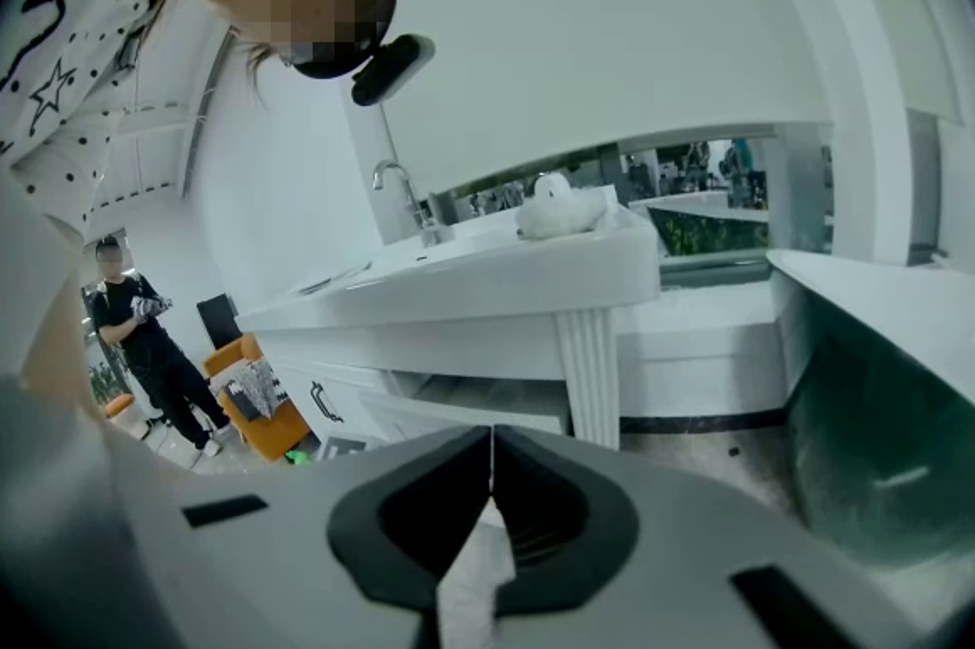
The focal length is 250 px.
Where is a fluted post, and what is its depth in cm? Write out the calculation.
Pixel: (589, 369)
Opposite edges: (566, 384), (618, 376)
Apparent size = sqrt((618 - 566)**2 + (384 - 376)**2) = 53 px
Actual size ~ 4.7 cm
Distance = focal length * actual size / apparent size = 250 * 4.7 / 53 = 22.2 cm
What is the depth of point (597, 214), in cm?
31.7
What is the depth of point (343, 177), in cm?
86.6
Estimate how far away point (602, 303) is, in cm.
15.4
